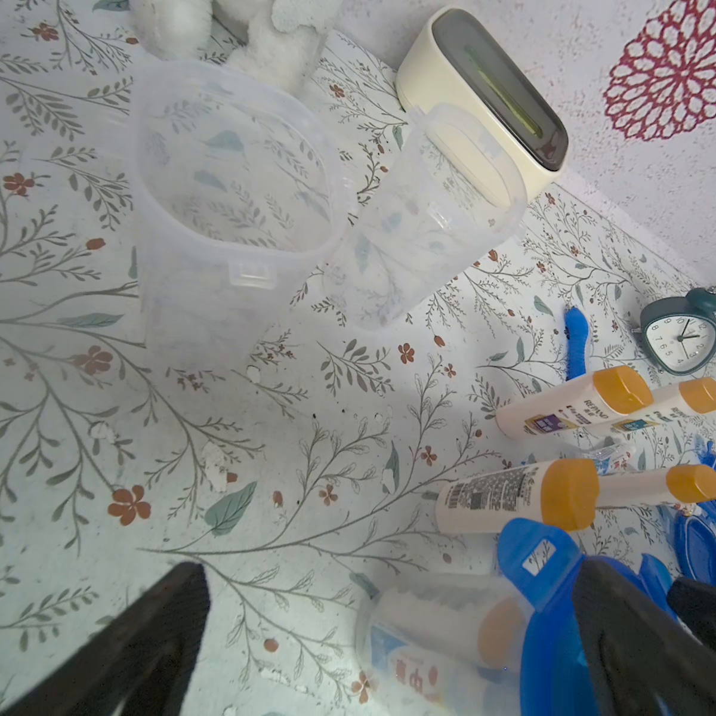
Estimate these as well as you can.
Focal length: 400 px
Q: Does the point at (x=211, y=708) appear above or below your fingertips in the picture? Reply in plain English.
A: In the picture, the point at (x=211, y=708) is below the fingertips.
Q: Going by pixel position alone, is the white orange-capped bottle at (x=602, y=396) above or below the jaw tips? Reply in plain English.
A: The white orange-capped bottle at (x=602, y=396) appears above the jaw tips in the picture.
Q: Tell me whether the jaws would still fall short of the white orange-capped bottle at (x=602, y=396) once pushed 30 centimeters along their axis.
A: nope
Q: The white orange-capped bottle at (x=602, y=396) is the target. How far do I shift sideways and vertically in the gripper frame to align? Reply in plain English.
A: The gripper should go 14.6 centimeters to the right and 6.9 centimeters down.
